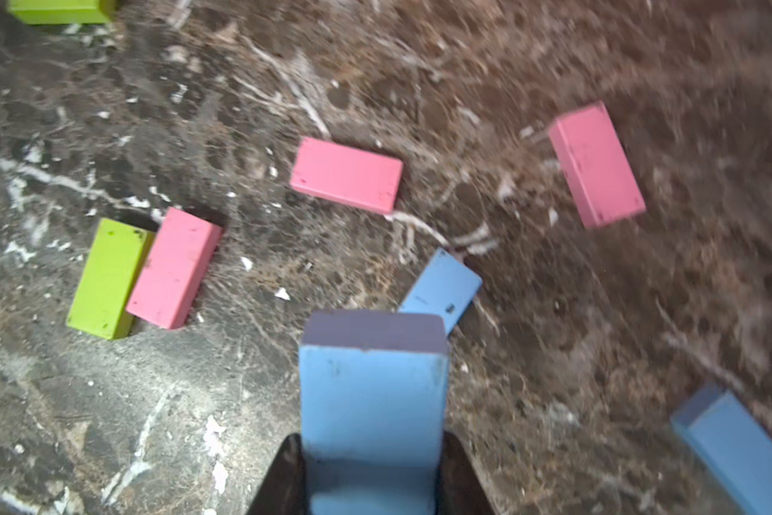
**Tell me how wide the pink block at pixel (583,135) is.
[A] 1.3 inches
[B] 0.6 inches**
A

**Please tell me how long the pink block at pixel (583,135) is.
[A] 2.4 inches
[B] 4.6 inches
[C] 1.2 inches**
A

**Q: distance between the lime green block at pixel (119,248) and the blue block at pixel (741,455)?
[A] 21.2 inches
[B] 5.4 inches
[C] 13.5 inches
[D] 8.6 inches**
C

